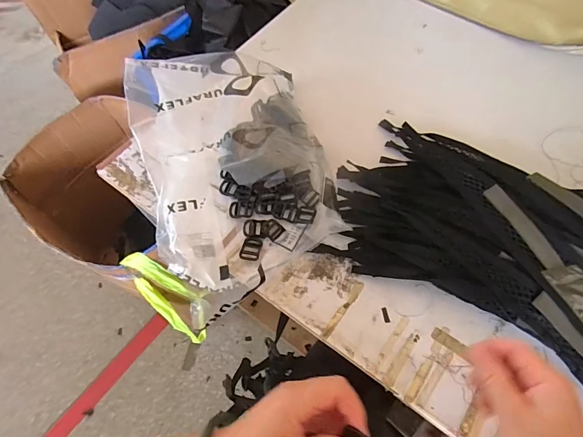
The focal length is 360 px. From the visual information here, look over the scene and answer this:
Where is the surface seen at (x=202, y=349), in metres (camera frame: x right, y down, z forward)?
(-0.282, 0.421, 1.184)

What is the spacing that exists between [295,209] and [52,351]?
1.116 m

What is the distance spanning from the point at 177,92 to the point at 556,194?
54.8cm

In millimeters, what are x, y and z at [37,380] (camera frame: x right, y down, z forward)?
(-777, 499, 1172)

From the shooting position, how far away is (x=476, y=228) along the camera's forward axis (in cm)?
44.3

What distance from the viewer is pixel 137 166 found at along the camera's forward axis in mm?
608

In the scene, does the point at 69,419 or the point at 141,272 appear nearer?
the point at 141,272

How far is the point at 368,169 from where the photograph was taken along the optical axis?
533 millimetres

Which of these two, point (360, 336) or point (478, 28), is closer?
point (360, 336)

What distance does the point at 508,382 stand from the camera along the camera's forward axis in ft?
0.915

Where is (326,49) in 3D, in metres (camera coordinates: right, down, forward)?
(0.070, -0.326, 0.694)

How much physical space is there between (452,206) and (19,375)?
1.365 m

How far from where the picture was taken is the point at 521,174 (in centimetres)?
47.1

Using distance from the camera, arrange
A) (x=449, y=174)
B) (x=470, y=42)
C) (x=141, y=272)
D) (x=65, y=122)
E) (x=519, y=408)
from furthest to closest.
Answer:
(x=65, y=122)
(x=141, y=272)
(x=470, y=42)
(x=449, y=174)
(x=519, y=408)

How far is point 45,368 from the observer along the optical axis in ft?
3.894

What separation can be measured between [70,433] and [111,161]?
0.922 metres

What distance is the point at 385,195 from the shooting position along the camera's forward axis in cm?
49.8

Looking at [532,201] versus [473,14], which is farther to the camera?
[473,14]

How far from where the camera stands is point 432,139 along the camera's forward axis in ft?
1.788

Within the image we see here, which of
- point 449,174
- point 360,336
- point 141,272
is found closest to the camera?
point 360,336

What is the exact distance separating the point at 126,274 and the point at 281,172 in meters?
0.525

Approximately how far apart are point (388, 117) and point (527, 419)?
1.520 ft

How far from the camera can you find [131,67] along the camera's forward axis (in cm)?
53.3
